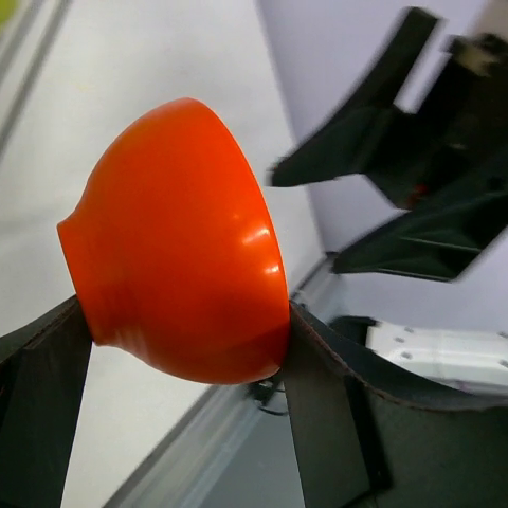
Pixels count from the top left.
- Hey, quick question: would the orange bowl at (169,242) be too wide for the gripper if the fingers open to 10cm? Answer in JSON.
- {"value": false}
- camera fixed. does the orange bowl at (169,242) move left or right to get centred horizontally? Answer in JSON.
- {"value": "right"}
